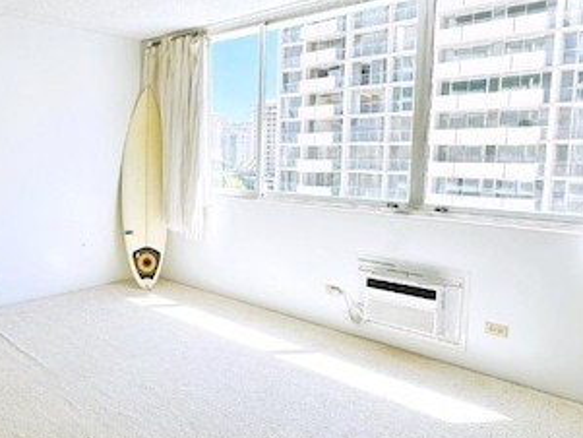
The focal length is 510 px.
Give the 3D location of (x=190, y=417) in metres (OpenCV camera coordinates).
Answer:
(-0.53, 1.00, 2.55)

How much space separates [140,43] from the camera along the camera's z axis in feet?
15.5

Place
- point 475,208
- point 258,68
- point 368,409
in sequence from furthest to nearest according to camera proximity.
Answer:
point 258,68, point 475,208, point 368,409

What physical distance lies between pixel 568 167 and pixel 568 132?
186mm

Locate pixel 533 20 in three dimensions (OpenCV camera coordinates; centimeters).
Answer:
(127, -111, 318)

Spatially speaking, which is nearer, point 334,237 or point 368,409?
point 368,409

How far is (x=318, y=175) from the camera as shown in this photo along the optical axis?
405 cm

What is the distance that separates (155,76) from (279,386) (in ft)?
10.2

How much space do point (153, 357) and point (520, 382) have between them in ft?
6.97

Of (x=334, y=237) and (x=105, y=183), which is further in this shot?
(x=105, y=183)

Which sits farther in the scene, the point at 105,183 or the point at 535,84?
the point at 105,183

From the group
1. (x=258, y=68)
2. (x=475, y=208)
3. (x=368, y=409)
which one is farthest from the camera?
(x=258, y=68)

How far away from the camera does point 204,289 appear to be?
475cm

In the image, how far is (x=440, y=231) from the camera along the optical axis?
3451 mm

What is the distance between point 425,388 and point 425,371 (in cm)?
25

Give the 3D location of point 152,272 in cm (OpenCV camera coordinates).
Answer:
(-136, 51, 469)

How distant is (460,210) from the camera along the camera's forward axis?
3.47 meters

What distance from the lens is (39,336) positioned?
330 centimetres

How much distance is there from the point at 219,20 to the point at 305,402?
120 inches

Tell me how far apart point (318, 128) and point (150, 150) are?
1722mm

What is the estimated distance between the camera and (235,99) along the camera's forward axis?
4492 millimetres

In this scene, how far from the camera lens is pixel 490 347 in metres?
3.38

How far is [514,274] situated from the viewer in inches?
128
